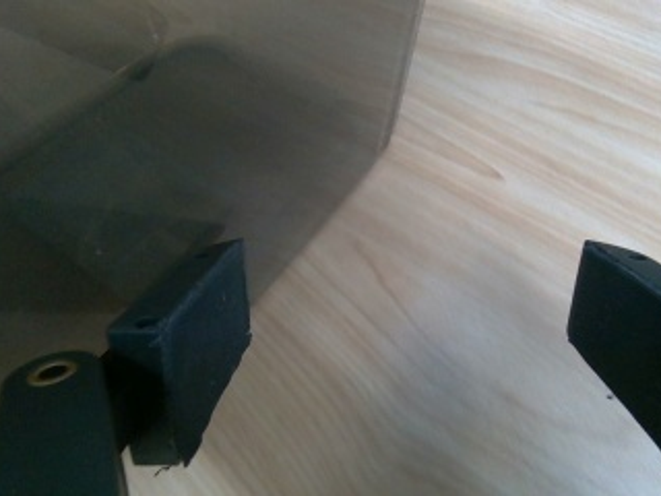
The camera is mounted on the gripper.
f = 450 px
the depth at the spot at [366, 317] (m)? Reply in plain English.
The z-distance from the camera to the spot at [366, 317] is 0.142 metres.
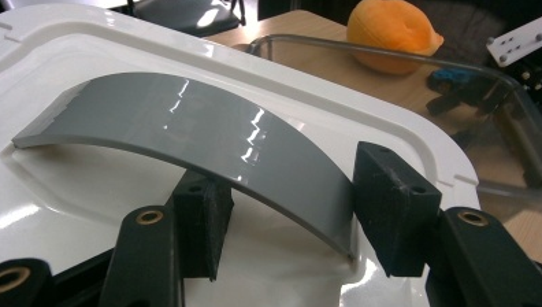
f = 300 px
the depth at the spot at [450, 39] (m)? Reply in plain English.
The z-distance from the camera to the spot at [450, 39] is 1.223 metres.
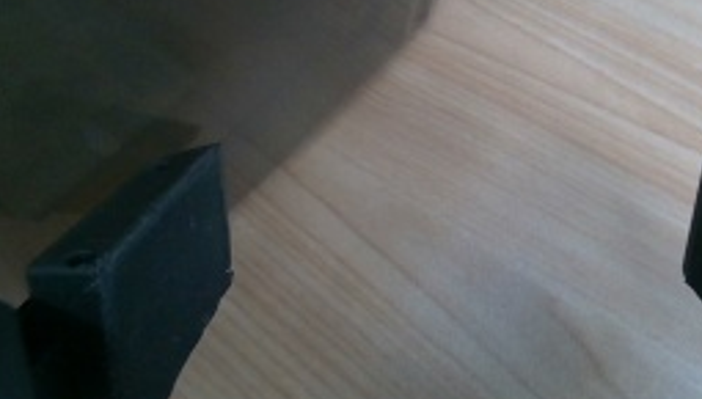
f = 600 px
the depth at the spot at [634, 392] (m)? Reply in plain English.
The z-distance from the camera to the spot at [634, 392] is 0.116 metres.
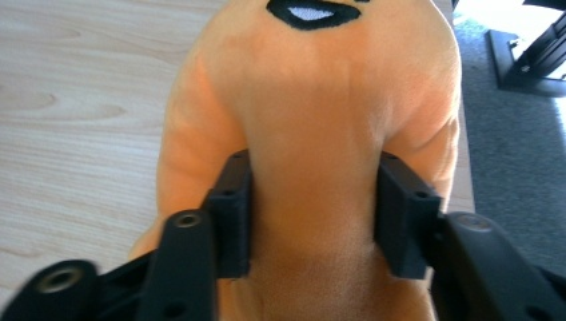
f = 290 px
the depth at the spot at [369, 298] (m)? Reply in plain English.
The z-distance from the camera to the spot at [369, 298] is 0.091 metres.
